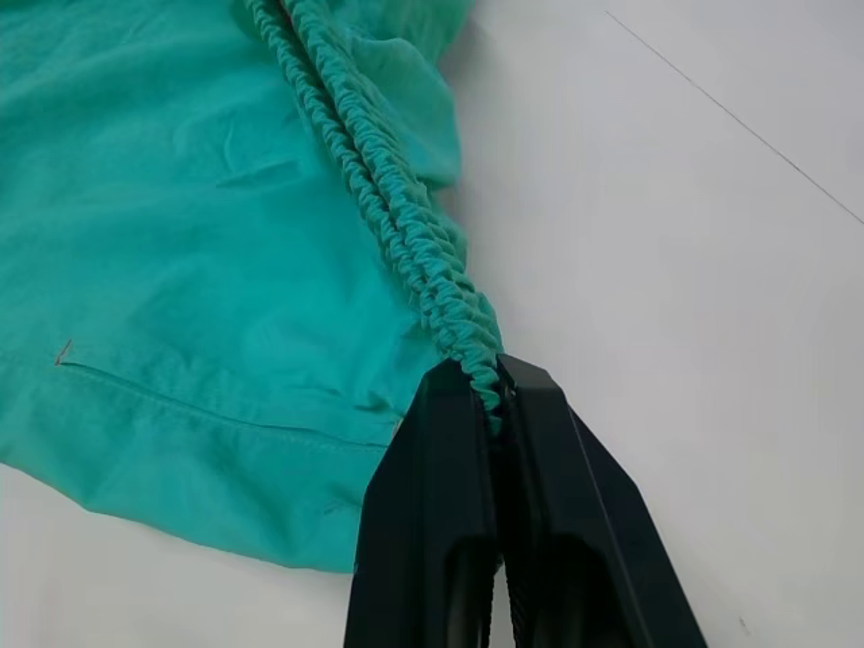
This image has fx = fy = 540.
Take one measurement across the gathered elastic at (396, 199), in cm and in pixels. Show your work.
Real size ≈ 1.3 cm
Edges: (363, 218), (423, 185)
Size in pixels = √((423 - 363)² + (218 - 185)²) = 68 px
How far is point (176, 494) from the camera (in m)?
0.147
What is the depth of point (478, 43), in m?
0.253
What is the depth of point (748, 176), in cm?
24.9
